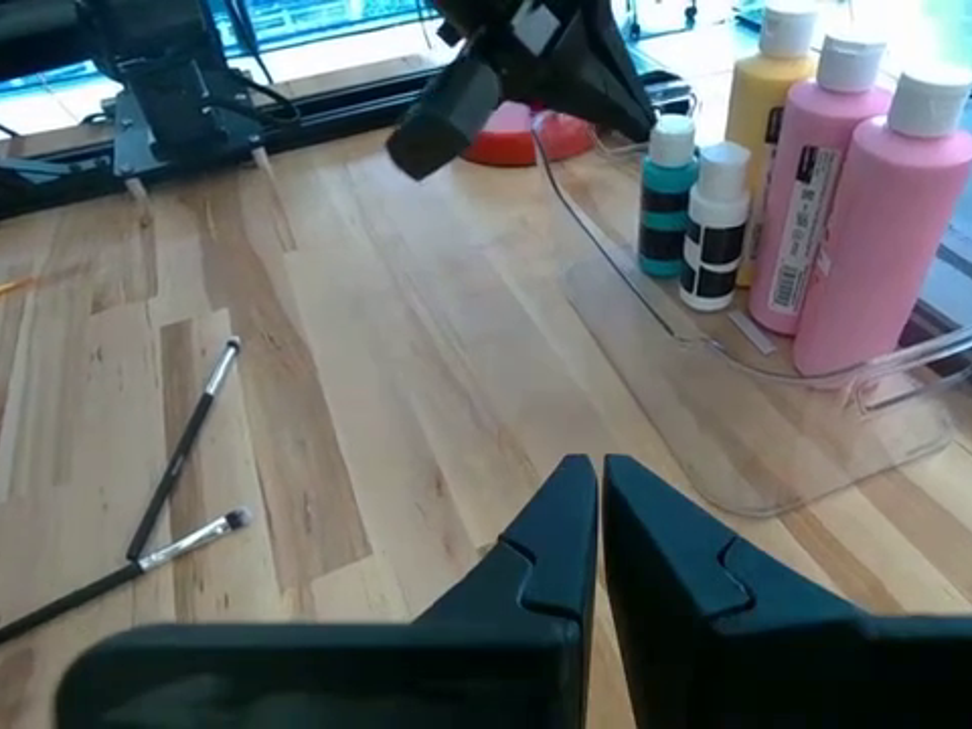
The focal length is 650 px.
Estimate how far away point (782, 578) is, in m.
0.063
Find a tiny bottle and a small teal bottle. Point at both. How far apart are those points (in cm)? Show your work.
Tiny bottle: pixel (721, 199), depth: about 36.9 cm
Small teal bottle: pixel (673, 144), depth: about 38.2 cm
Difference across the image: about 4.4 cm
Depth difference = 38.2 - 36.9 = 1.3 cm
Total distance = sqrt(difference across the image^2 + depth difference^2) = sqrt(4.4^2 + 1.3^2) = 4.6 cm
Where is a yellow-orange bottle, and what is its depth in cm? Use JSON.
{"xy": [776, 67], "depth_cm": 33.9}
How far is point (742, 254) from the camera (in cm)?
41.1
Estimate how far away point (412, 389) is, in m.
0.380
